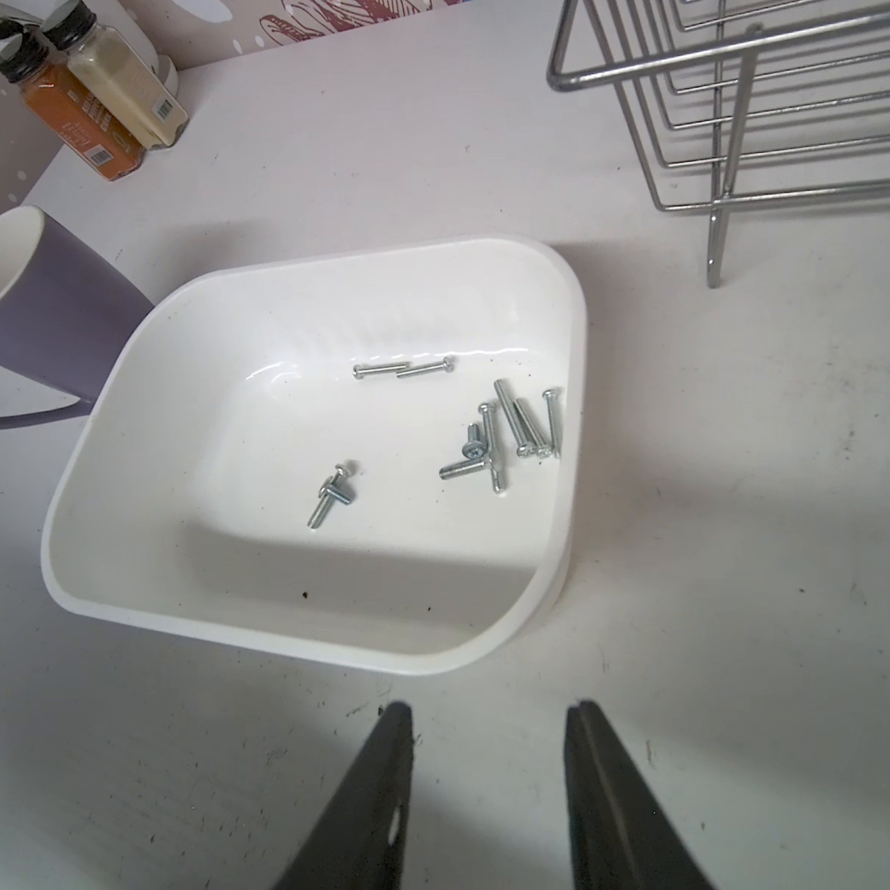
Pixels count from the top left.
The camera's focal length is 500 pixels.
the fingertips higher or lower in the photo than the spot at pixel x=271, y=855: higher
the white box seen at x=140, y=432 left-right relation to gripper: left
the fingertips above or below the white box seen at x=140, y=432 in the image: below
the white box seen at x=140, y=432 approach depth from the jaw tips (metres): 0.174
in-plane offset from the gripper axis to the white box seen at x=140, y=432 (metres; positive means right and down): (-0.185, 0.026)
